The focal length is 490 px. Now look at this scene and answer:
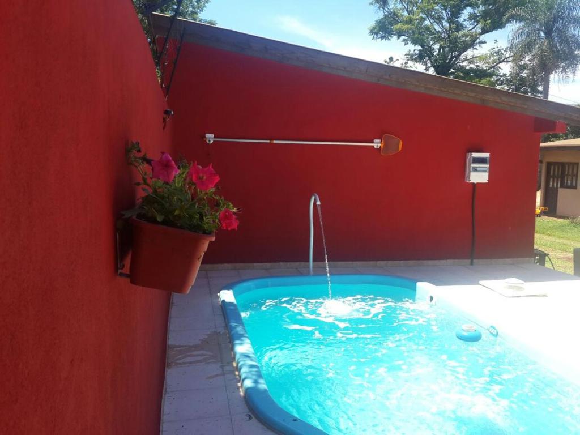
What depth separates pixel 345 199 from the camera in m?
6.74

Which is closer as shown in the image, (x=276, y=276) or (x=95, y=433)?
(x=95, y=433)

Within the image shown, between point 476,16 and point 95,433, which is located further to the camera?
point 476,16

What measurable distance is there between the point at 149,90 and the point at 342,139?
3892 mm

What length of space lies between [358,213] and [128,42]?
5.09 meters

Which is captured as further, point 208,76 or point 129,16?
point 208,76

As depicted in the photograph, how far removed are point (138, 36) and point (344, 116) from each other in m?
4.41

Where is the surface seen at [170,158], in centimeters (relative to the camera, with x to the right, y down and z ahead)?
(-42, -21, 173)

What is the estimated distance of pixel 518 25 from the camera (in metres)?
20.8

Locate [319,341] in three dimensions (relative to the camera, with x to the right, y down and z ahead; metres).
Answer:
(0.29, 1.20, 4.72)

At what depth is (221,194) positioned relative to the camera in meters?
6.34

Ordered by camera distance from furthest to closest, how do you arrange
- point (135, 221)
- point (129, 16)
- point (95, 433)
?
point (129, 16), point (135, 221), point (95, 433)

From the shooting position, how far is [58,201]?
0.84 metres

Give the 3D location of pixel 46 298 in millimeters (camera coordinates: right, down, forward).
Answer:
(-383, 128, 767)

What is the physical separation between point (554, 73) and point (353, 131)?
60.7 ft

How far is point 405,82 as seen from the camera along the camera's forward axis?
657 centimetres

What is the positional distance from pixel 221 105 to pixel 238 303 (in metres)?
2.55

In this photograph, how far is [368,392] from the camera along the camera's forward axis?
148 inches

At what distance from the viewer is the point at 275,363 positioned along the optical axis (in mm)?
4301

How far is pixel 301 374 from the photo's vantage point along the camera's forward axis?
4.05m

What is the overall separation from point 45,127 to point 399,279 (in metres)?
5.62

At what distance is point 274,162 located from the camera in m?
6.48

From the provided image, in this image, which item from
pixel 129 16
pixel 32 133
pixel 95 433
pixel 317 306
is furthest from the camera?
pixel 317 306
